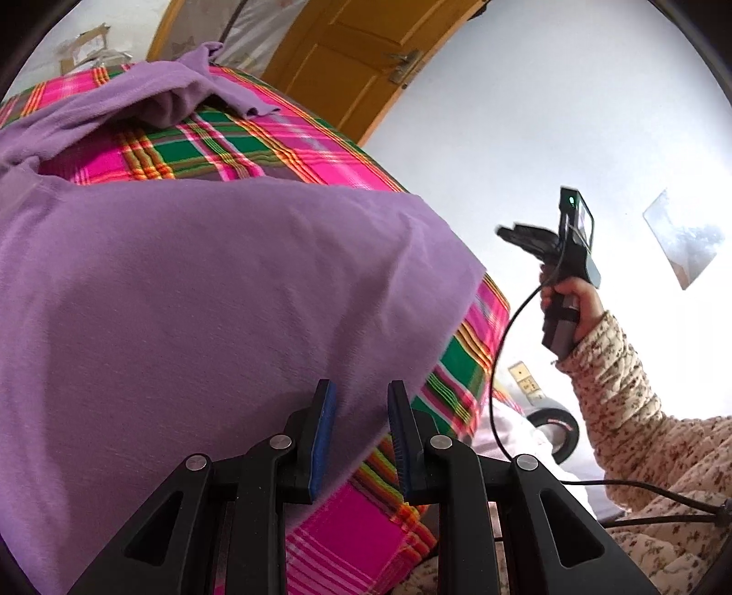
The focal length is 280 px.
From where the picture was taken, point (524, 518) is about 5 cm away.
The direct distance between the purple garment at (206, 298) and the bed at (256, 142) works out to 20 cm.
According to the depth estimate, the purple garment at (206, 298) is 12 cm from the camera.
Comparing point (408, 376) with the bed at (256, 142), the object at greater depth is the bed at (256, 142).
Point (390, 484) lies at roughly 12 cm from the camera.
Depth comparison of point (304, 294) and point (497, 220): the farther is point (497, 220).
